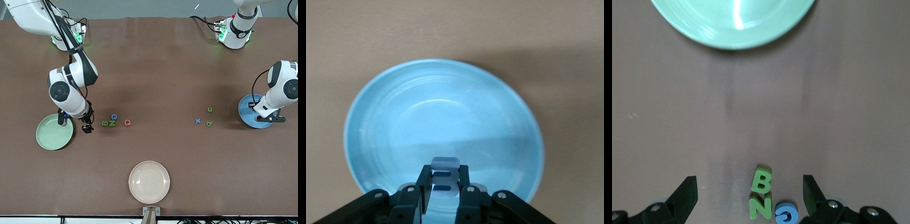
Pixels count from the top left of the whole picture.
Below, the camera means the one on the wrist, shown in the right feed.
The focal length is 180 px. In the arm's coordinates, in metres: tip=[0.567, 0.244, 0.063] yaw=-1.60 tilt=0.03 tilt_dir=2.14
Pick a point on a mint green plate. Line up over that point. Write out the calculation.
Mint green plate: pixel (733, 23)
Going straight down, the gripper lands at: (754, 151)
Error right in the image ~ -0.022 m
Error up in the image ~ 0.157 m
Image right, in the arm's axes = (cos(yaw), sin(yaw)) = (cos(-1.60), sin(-1.60)) = (-0.029, -1.000)
Image up, in the arm's axes = (-sin(yaw), cos(yaw)) = (1.000, -0.029)
Move = error right * image right + error up * image up = -0.022 * (-0.029, -1.000) + 0.157 * (1.000, -0.029) = (0.158, 0.017) m
New position = tip + move = (0.567, 0.244) + (0.158, 0.017) = (0.725, 0.261) m
Length of the move = sqrt(0.158**2 + 0.017**2) = 0.159 m
Already lined up (within 0.02 m)? 0.159 >= 0.02, so no
